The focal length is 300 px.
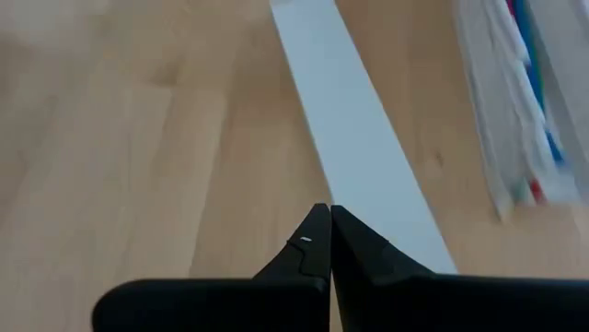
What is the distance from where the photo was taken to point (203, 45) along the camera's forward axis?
0.785 ft

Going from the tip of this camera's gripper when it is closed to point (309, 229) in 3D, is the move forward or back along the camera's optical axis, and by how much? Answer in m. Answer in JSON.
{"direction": "back", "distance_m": 0.027}

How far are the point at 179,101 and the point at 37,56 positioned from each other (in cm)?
13.7

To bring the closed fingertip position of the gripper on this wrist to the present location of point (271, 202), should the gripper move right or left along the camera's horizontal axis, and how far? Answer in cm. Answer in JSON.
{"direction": "left", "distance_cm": 2.8}

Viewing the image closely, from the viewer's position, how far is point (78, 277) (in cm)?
17.2

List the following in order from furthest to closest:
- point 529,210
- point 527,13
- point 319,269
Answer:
1. point 527,13
2. point 529,210
3. point 319,269

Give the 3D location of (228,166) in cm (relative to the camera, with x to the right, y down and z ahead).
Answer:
(-4.6, -0.1, 20.0)

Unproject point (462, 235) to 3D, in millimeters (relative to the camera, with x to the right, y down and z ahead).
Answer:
(95, 39, 171)

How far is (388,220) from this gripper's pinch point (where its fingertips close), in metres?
0.081

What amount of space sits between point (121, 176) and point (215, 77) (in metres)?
0.097

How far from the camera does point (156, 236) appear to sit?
181 millimetres

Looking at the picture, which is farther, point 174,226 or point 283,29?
point 283,29

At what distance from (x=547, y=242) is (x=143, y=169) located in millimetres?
252

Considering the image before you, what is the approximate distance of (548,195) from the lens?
0.584ft

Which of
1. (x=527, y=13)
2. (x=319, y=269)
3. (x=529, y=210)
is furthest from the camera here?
(x=527, y=13)

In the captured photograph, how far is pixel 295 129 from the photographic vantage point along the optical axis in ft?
0.689

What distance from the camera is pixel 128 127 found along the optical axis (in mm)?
213

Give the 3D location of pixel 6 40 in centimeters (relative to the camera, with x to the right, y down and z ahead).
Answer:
(-24.9, -10.9, 25.3)

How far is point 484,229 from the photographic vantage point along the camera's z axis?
0.172 metres

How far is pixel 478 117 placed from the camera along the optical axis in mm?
206

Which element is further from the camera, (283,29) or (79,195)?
(283,29)

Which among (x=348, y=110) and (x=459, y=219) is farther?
(x=348, y=110)

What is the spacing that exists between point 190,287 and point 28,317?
20.0 cm

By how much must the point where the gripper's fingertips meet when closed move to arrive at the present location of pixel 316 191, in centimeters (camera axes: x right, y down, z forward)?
(0.1, -0.4, 8.0)

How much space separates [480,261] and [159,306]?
7.03 inches

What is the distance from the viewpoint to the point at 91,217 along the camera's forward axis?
188mm

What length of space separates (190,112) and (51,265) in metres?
0.127
